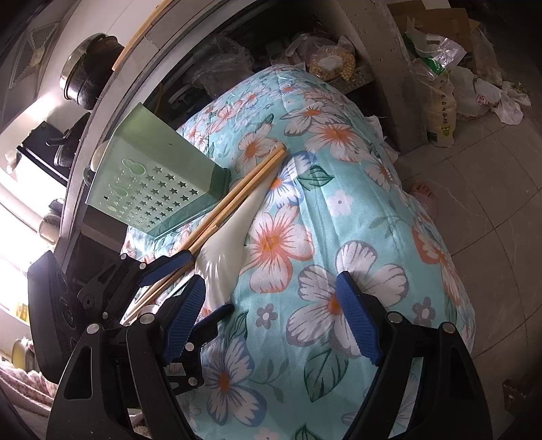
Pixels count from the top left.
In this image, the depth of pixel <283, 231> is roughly 151 millimeters.
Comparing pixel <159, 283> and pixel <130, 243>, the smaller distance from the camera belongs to pixel <159, 283>.
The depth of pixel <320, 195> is 141 millimeters.
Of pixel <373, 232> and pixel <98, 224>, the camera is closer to pixel <373, 232>.
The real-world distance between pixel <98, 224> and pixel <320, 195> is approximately 1162 millimeters.
